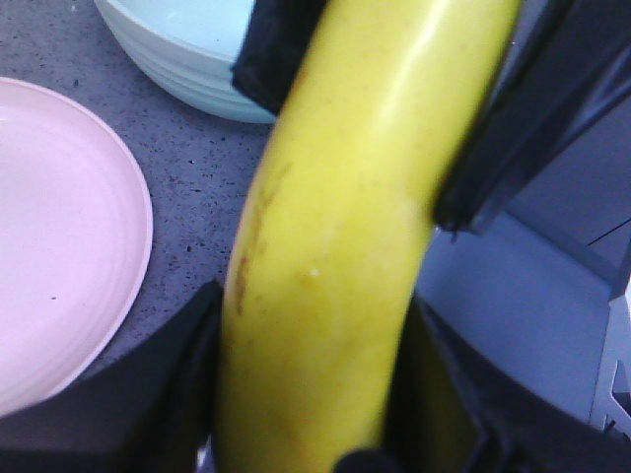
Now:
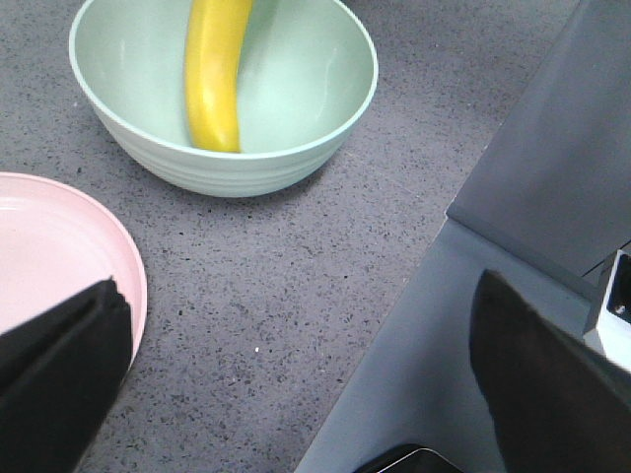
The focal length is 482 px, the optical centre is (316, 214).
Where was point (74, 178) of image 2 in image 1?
[70, 91]
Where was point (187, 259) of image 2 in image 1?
[197, 191]
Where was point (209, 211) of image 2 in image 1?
[223, 139]
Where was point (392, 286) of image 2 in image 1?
hidden
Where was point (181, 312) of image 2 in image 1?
[190, 249]
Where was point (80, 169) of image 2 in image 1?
[77, 82]
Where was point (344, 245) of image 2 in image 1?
hidden
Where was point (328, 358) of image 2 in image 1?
hidden
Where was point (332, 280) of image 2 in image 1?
hidden
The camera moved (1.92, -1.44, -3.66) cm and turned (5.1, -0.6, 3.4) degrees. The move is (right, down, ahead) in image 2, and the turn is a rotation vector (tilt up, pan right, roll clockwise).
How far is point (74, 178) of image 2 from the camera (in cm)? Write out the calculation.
Match in image 1: (70, 91)
Lens distortion: small
With the camera's turn undone = (70, 91) rotated by (-5.1, 0.6, -3.4) degrees = (75, 151)
Disparity in y = 151 − 178 = -27 px
Pixels from centre = 151 − 214 = -63 px
Depth = (focal length × move down − pixels from centre × move ahead) / disparity = (482 × (-1.44) − (-63) × (-3.66)) / (-27) = (-694.08 − 230.58) / (-27) = -924.66 / (-27) = 34.2 cm
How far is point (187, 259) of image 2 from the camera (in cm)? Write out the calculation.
Match in image 1: (197, 191)
Lens distortion: small
With the camera's turn undone = (197, 191) rotated by (-5.1, 0.6, -3.4) degrees = (202, 241)
Disparity in y = 241 − 259 = -18 px
Pixels from centre = 241 − 214 = 27 px
Depth = (focal length × move down − pixels from centre × move ahead) / disparity = (482 × (-1.44) − 27 × (-3.66)) / (-18) = (-694.08 − (-98.82)) / (-18) = -595.26 / (-18) = 33.1 cm
